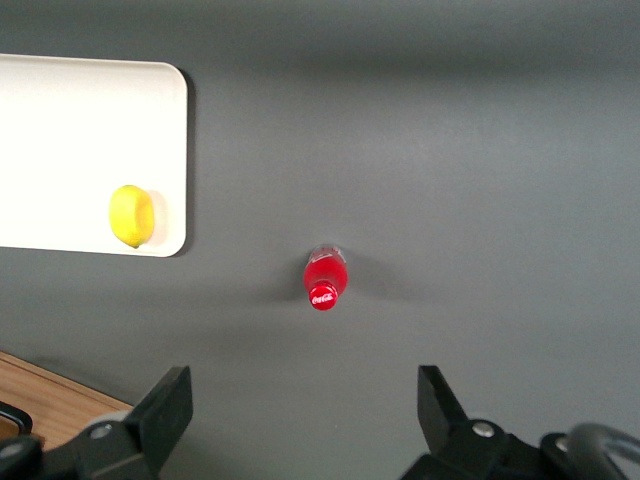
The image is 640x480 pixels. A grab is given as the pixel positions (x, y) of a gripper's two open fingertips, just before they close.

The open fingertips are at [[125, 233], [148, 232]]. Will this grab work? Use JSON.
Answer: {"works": false, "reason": "too_narrow"}

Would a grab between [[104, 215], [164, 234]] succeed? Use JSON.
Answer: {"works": true}

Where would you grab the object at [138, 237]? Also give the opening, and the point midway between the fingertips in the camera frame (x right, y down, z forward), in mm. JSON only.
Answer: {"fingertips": [[106, 223], [162, 206]], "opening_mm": 84, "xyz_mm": [-266, -36, 537]}

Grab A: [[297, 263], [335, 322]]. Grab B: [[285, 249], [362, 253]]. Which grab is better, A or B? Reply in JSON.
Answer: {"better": "A", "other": "misses"}

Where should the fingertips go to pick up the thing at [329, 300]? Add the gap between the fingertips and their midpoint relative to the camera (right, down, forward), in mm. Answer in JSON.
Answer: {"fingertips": [[297, 283], [350, 284]], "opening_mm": 57, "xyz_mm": [-1, 46, 411]}

